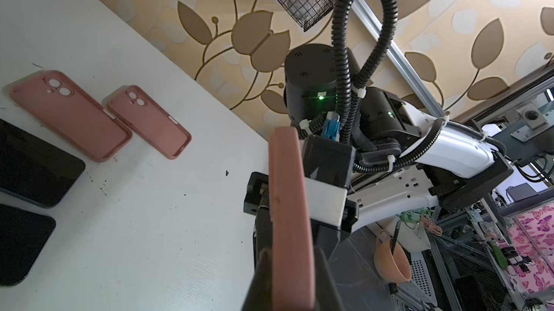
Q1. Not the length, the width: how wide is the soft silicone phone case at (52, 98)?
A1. 7.7 centimetres

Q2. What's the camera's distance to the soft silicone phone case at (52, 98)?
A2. 38.4 centimetres

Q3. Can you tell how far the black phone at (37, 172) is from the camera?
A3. 32.4 centimetres

